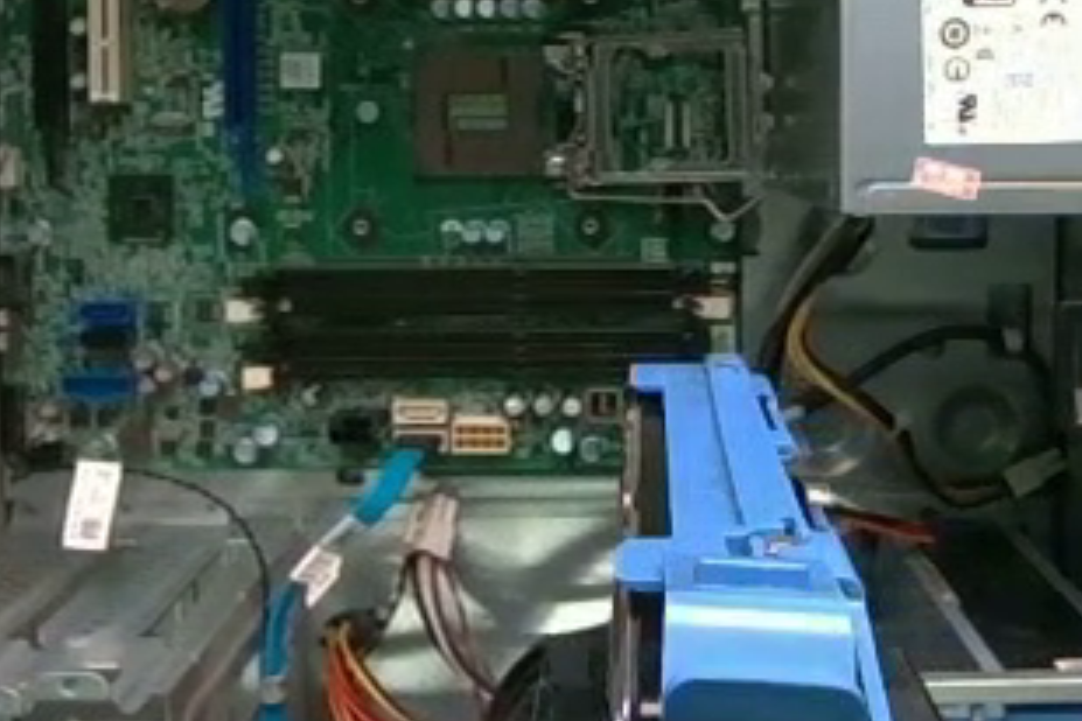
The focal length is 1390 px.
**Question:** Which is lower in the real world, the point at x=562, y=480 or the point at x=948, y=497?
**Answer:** The point at x=562, y=480.

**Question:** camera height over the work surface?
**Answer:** 0.463 metres.

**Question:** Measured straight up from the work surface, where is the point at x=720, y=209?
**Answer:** 0.017 metres.

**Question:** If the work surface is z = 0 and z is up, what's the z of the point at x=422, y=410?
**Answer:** 0.016 metres.

